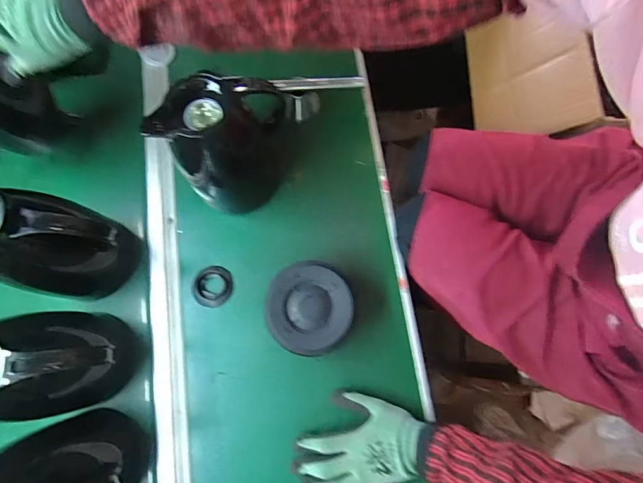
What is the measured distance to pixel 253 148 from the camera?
52.9 cm

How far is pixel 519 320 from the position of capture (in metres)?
0.510

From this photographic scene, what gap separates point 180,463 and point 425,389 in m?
0.356

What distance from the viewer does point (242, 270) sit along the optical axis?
0.582 m

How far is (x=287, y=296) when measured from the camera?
1.679 ft

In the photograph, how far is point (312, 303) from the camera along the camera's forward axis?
0.510 meters

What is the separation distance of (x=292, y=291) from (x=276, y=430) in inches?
7.89

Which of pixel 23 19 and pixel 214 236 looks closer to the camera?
pixel 23 19

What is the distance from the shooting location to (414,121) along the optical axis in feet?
5.250

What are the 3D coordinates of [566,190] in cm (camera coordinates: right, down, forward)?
(34.9, -7.2, 53.3)

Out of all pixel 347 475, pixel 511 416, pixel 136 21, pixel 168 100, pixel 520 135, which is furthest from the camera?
pixel 511 416

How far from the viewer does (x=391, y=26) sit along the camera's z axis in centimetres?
25.5

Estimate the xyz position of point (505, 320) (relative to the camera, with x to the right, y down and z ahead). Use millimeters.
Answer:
(252, 108, 515)

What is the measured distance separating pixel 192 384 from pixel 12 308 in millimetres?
363

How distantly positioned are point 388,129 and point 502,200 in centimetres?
114.9

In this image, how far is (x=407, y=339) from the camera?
0.568m

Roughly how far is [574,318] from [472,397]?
3.088ft

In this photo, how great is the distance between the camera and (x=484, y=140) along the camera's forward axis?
564 millimetres

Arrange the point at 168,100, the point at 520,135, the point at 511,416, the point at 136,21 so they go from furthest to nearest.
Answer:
the point at 511,416, the point at 520,135, the point at 168,100, the point at 136,21

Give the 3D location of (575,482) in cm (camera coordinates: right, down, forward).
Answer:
(23.6, 22.4, 34.9)

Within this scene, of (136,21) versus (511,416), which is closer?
(136,21)

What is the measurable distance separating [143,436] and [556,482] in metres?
0.522

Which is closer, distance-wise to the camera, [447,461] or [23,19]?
[23,19]
